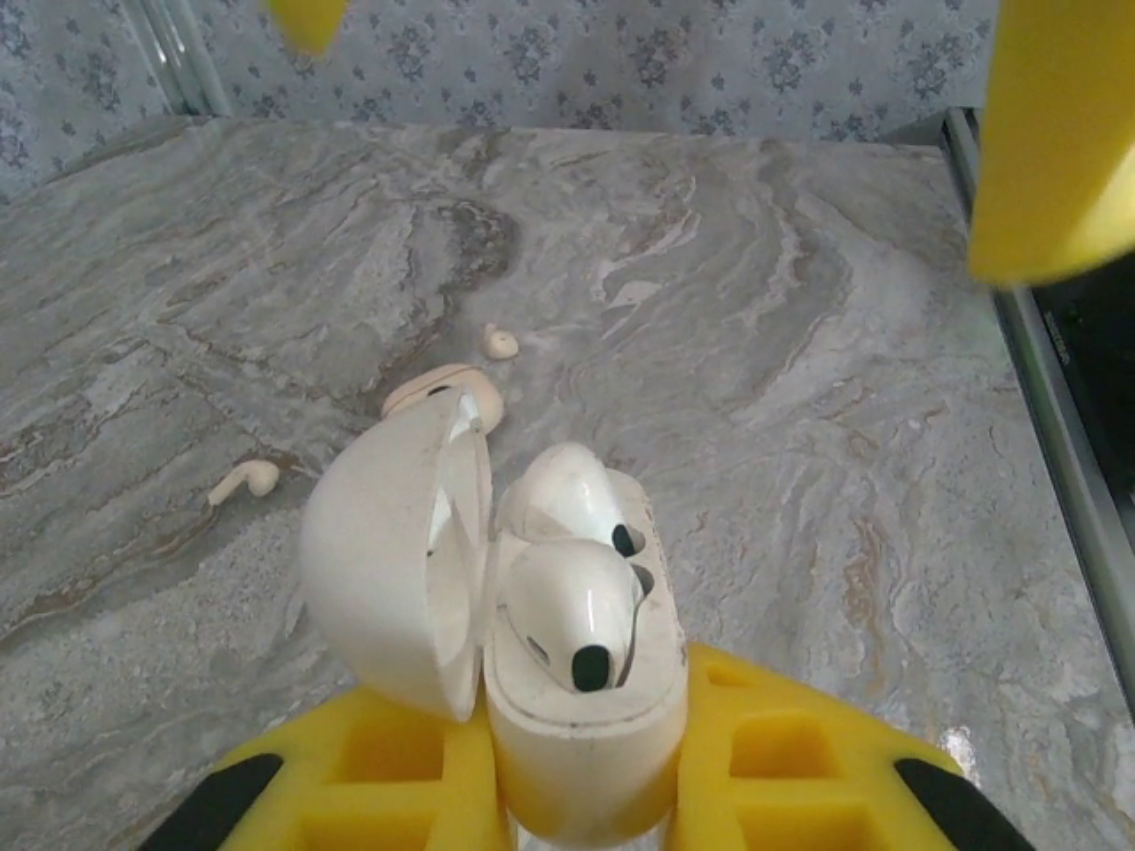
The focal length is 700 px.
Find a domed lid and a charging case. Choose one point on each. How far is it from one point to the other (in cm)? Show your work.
Domed lid: at (392, 559), depth ~ 5.8 cm
Charging case: at (586, 731), depth ~ 5.7 cm
Gap across the image ~ 2.1 cm
Depth gap = 5.8 - 5.7 = 0.1 cm
Distance = sqrt(gap across the image**2 + depth gap**2) = sqrt(2.1**2 + 0.1**2) = 2.1 cm
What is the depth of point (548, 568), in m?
0.06
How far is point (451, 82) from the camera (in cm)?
62.3
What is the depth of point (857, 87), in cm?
54.6
